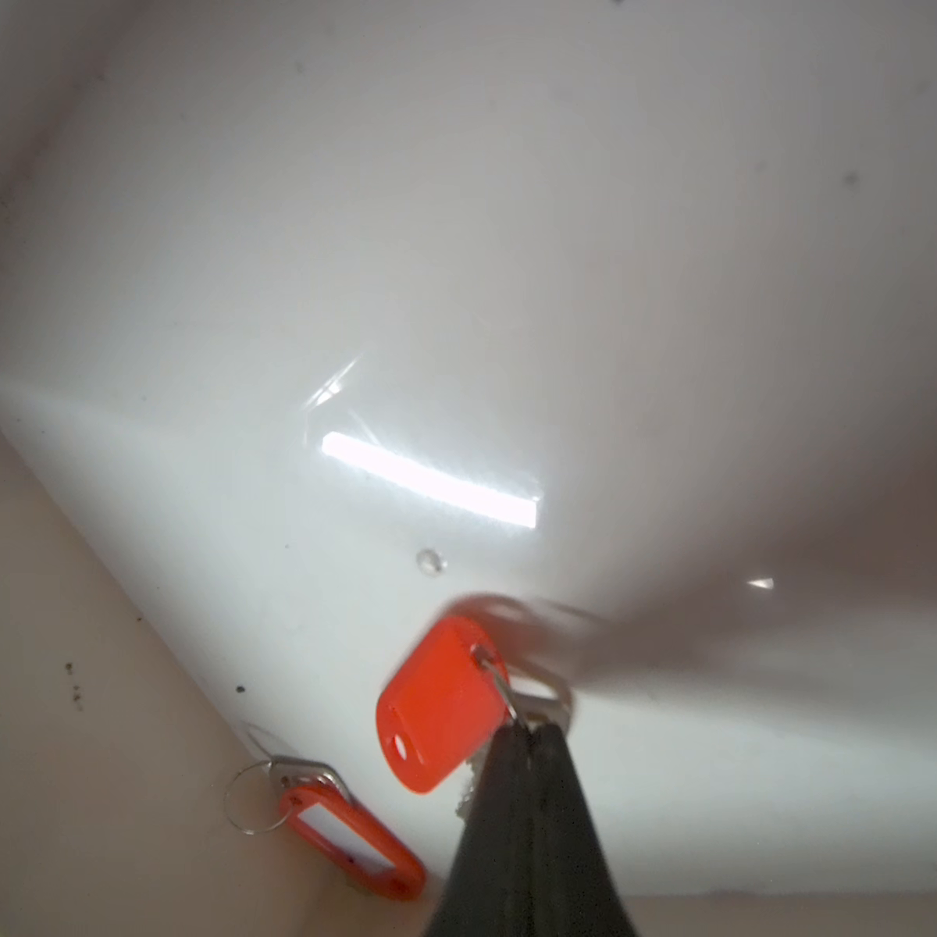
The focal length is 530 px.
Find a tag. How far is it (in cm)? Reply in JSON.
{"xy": [340, 828], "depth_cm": 14.7}
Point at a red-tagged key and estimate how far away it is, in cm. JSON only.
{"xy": [443, 710], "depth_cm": 10.7}
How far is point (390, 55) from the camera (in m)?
0.068
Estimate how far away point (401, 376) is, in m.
0.086
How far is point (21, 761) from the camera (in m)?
0.112
